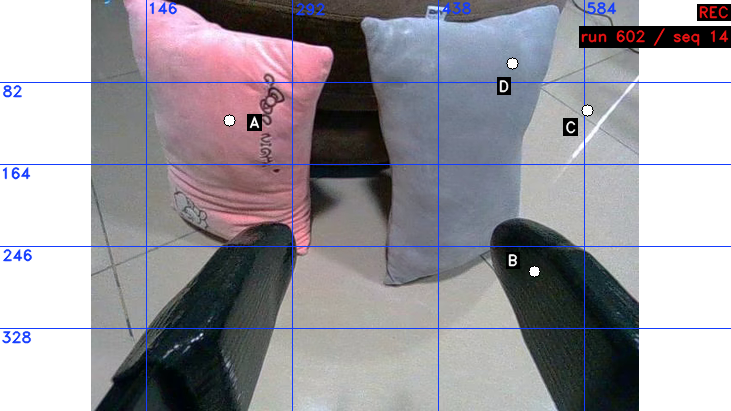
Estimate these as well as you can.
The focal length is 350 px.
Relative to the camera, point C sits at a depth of ninety-seven centimetres.
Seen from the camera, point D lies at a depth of forty-six centimetres.
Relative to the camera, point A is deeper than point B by thirty-five centimetres.
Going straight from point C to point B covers one hundred ten centimetres.
